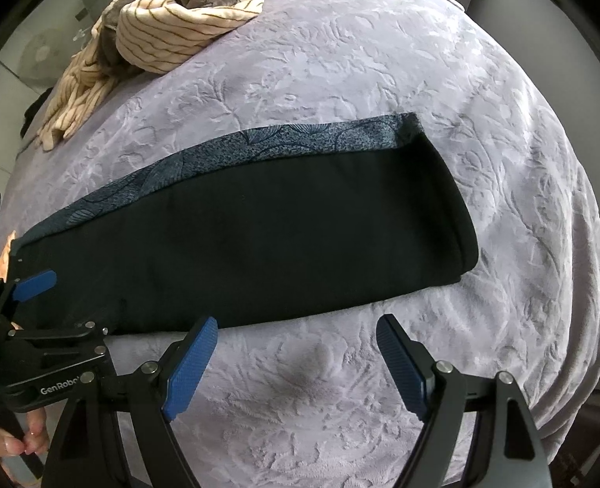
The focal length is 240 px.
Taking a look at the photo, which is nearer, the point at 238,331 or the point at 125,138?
the point at 238,331

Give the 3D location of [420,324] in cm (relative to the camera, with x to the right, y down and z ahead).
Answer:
(8.5, 5.5, 14.5)

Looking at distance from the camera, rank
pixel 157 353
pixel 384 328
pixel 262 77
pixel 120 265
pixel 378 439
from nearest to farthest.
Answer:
pixel 384 328
pixel 378 439
pixel 157 353
pixel 120 265
pixel 262 77

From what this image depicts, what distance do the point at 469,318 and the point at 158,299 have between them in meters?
0.239

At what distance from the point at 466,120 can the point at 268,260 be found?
9.75 inches

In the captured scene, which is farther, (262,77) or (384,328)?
(262,77)

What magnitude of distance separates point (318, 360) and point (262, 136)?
179 millimetres

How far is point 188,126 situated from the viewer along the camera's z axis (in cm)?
21.8

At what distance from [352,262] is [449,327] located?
8.8 cm

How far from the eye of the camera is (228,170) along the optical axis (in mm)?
189

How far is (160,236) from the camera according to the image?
18.2 cm

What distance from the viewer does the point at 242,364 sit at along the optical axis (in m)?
0.142

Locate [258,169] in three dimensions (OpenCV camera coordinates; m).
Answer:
(-0.033, -0.061, 0.186)

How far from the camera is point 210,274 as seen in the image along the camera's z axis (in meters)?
0.161

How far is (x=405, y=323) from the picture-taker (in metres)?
0.147

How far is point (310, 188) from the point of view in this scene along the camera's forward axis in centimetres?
17.7

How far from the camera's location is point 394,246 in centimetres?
15.6

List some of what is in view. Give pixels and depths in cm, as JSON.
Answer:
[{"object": "pants", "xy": [239, 246], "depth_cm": 16.6}]
